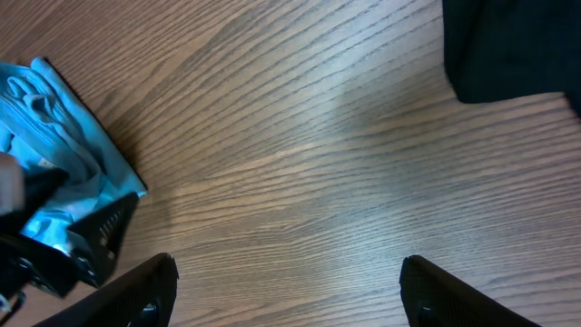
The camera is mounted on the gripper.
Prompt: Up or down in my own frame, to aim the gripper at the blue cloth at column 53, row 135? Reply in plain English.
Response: To aim directly at the blue cloth at column 53, row 135, the end effector must shift, in its own frame, down.

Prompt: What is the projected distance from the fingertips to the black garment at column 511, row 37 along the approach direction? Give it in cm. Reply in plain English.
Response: Ignoring sideways offset, the black garment at column 511, row 37 is ahead of the fingertips along the gripper's pointing direction by 12.4 cm.

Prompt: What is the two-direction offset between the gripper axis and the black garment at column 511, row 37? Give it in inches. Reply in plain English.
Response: The in-plane displacement from the gripper axis to the black garment at column 511, row 37 amounts to 5.4 in to the right and 2.6 in up.

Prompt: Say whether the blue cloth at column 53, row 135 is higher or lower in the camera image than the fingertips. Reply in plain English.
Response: In the camera image, the blue cloth at column 53, row 135 appears higher than the fingertips.

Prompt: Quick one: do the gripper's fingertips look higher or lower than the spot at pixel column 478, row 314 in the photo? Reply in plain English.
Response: The gripper's fingertips are higher in the photo.

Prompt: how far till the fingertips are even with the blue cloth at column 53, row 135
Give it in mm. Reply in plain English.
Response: Measured along the approach axis, the fingertips are short of the blue cloth at column 53, row 135 by 221 mm.

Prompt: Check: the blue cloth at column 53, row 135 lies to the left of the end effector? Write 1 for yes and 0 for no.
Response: 1

